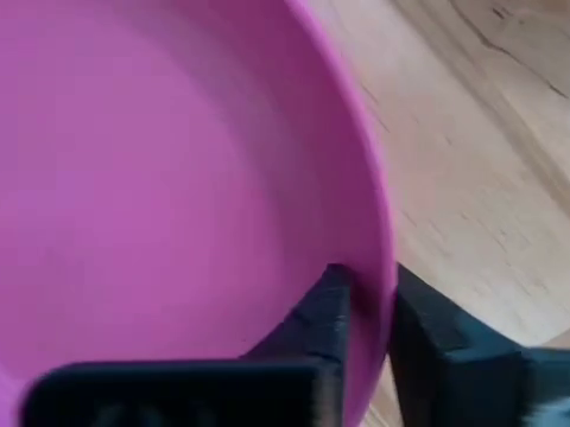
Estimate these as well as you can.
Which one is more in the foreground, the spot at (x=230, y=229) or the spot at (x=19, y=322)?
[A] the spot at (x=230, y=229)
[B] the spot at (x=19, y=322)
[A] the spot at (x=230, y=229)

What's the depth to the spot at (x=16, y=199)?
[A] 0.438 meters
[B] 0.250 meters
[C] 0.143 meters
[D] 0.082 meters
[C] 0.143 meters

Quick one: the spot at (x=220, y=267) or the spot at (x=423, y=208), which is farther out from the camera?
[A] the spot at (x=423, y=208)
[B] the spot at (x=220, y=267)
[B] the spot at (x=220, y=267)

what depth is the spot at (x=135, y=243) at
[A] 0.402 meters
[B] 0.231 meters
[C] 0.133 meters
[D] 0.697 meters
[C] 0.133 meters

What is the distance between the camera and the spot at (x=483, y=299)?
[A] 0.106 meters
[B] 0.063 meters
[A] 0.106 meters

